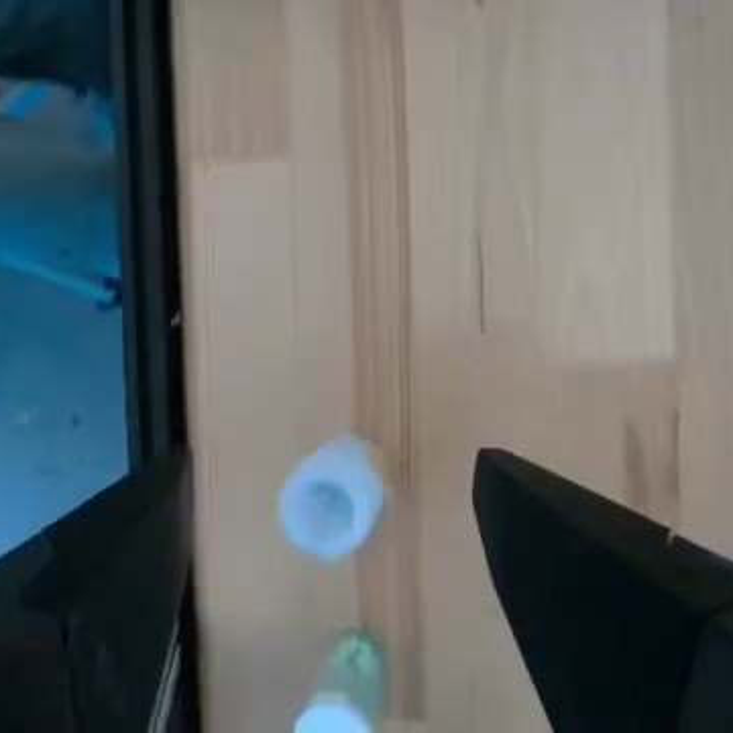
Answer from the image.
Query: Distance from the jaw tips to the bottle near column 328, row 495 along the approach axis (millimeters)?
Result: Roughly 86mm.
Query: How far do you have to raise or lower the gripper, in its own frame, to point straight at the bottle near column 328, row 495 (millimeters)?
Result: Down 57mm.
